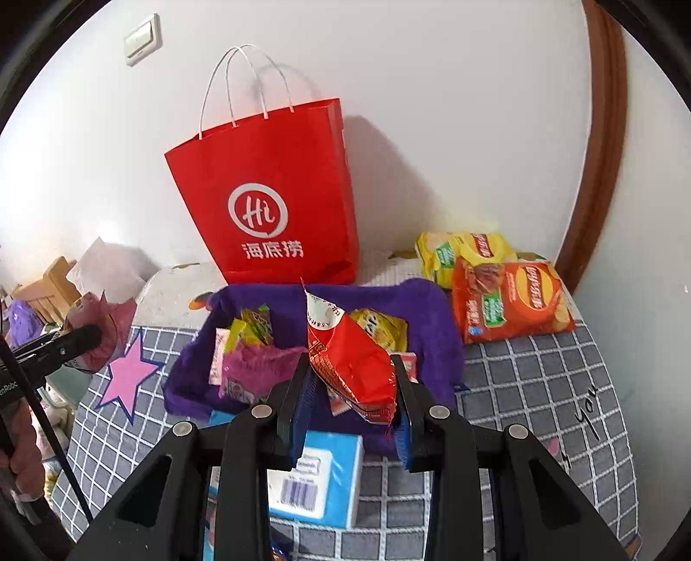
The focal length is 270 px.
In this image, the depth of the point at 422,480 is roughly 8.3 inches.
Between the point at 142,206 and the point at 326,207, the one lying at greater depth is the point at 142,206.
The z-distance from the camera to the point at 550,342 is 11.6 inches.
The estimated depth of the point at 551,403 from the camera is 9.3 inches.
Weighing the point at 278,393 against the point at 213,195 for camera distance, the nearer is the point at 278,393.
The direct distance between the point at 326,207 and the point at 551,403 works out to 14.7 inches.
